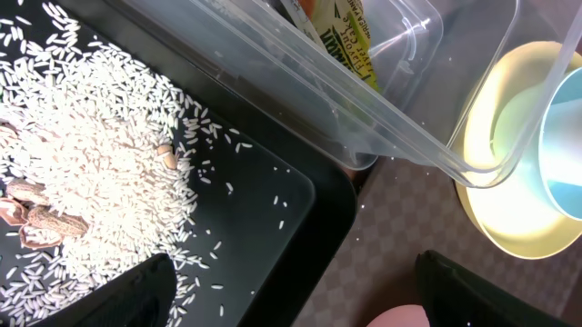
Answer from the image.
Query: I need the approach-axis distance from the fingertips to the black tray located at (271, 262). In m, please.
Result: 0.081
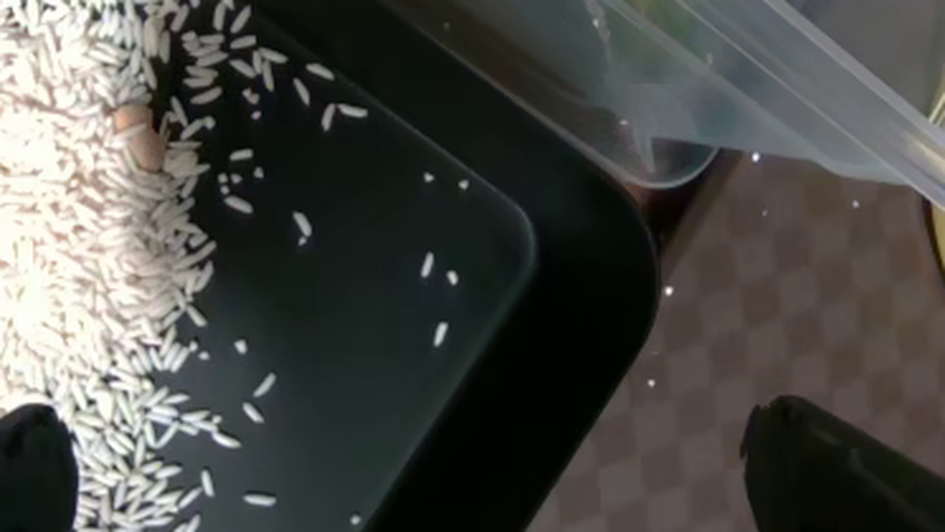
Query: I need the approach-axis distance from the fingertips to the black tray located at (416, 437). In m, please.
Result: 0.082
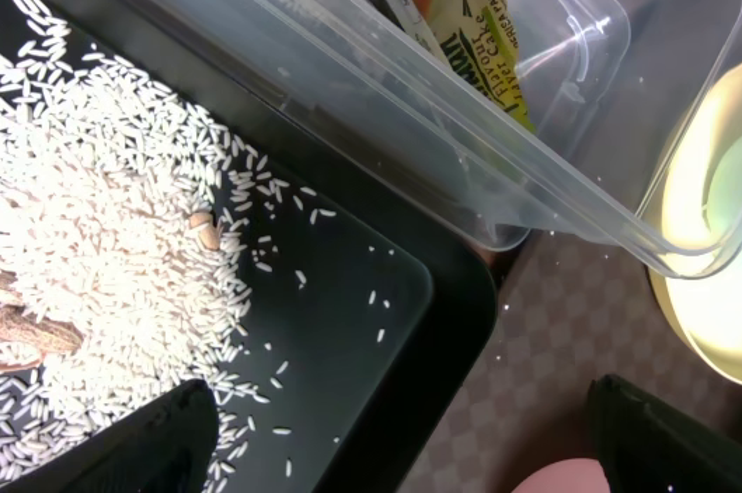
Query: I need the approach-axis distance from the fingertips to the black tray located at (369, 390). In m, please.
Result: 0.082
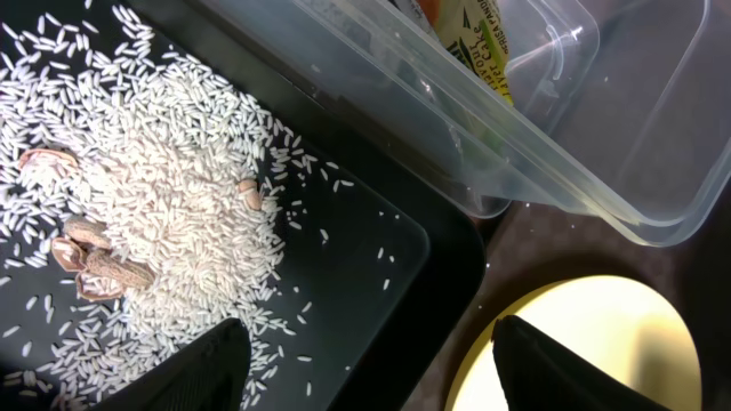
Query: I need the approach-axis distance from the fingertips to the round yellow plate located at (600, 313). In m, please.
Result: 0.113
